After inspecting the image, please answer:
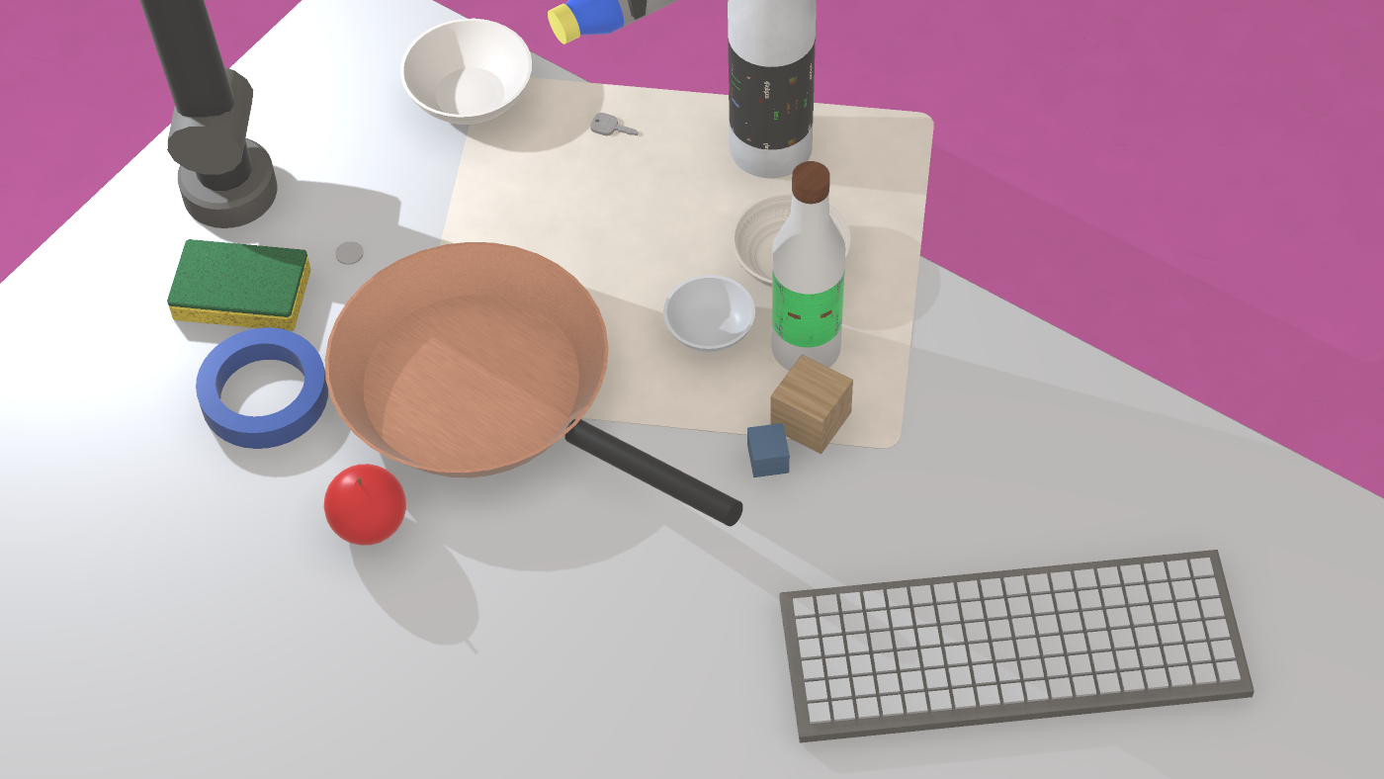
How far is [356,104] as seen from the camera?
7.661 ft

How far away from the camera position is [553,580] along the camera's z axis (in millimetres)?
2037

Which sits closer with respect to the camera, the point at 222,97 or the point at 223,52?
the point at 222,97

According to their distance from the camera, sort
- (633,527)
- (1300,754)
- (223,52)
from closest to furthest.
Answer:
(1300,754) < (633,527) < (223,52)

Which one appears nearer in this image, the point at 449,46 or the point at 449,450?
the point at 449,450

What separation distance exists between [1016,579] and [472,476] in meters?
0.46

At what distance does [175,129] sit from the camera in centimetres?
215.4

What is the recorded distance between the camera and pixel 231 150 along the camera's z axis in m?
2.17

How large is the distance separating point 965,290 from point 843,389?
187 mm

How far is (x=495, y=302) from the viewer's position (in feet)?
7.20

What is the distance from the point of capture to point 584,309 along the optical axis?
7.047ft

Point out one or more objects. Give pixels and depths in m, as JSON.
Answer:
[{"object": "block", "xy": [812, 403], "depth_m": 2.069}]

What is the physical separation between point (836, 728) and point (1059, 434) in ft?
1.13

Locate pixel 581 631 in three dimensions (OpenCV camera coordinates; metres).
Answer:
(-0.089, 0.194, 2.010)

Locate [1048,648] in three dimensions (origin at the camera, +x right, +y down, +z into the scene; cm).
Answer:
(28.1, 20.4, 197.3)

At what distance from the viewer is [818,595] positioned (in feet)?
6.59

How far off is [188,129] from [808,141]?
1.805 ft

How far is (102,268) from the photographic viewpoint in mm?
2231
